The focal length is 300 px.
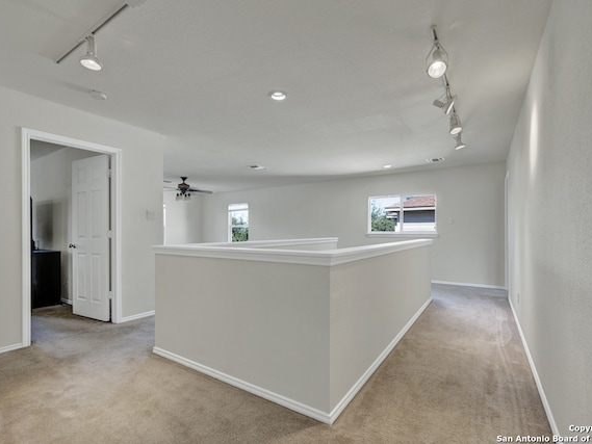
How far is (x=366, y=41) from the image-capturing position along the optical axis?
2.00 m

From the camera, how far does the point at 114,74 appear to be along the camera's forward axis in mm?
2490

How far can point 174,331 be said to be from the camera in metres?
2.65

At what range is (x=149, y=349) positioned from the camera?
2881 mm

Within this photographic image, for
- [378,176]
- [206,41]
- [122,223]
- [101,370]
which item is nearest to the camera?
[206,41]

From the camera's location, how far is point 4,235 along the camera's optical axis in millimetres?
2853

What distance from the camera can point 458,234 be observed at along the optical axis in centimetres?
603

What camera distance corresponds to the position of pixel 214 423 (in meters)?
1.78

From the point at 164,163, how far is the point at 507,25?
18.1 feet

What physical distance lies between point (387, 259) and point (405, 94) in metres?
1.54

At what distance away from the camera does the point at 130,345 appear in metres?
2.99

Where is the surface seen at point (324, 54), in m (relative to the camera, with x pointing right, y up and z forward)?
(0.21, 1.21, 2.16)

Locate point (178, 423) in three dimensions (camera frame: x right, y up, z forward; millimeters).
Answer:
(-691, -1191, 1793)

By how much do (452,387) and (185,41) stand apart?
3066 millimetres

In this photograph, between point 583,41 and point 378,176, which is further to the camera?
point 378,176

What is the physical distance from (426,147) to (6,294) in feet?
17.3

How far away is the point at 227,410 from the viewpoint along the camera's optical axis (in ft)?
6.27

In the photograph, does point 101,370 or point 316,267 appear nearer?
point 316,267

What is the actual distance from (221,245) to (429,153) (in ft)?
12.2

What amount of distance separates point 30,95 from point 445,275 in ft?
22.7

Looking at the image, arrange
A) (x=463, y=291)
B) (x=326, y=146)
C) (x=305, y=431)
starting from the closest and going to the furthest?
(x=305, y=431)
(x=326, y=146)
(x=463, y=291)

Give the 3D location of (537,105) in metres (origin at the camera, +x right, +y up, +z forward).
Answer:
(1.76, 0.85, 2.14)

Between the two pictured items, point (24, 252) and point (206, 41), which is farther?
point (24, 252)
